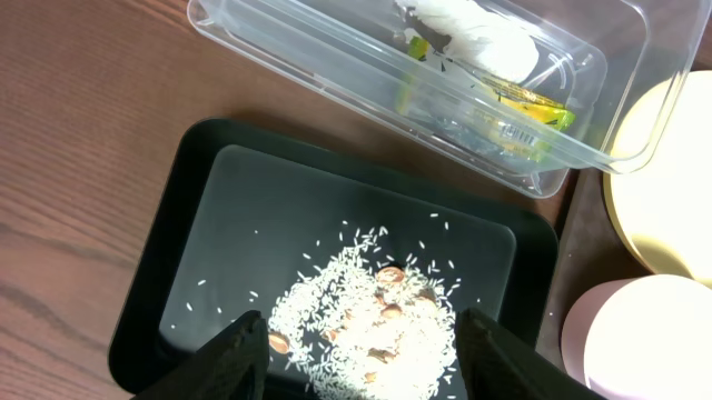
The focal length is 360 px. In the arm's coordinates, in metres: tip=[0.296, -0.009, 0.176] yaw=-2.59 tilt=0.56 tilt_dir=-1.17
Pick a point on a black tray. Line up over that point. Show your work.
Black tray: at (263, 193)
Where the gripper would land: (334, 268)
Gap right in the picture: about -0.056 m
Gap up in the picture: about 0.056 m
Picture right, in the arm's axes = (cos(yaw), sin(yaw)) = (cos(-2.59), sin(-2.59)) = (-0.852, -0.524)
Picture up, in the arm's axes = (-sin(yaw), cos(yaw)) = (0.524, -0.852)
Move = gap right * picture right + gap up * picture up = -0.056 * (-0.852, -0.524) + 0.056 * (0.524, -0.852) = (0.077, -0.018) m
Target = tip + move = (0.296, -0.009) + (0.077, -0.018) = (0.373, -0.027) m
Length of the move = sqrt(0.077^2 + (-0.018)^2) = 0.079 m
Lined up to begin with (within 0.02 m)? 0.079 >= 0.02, so no
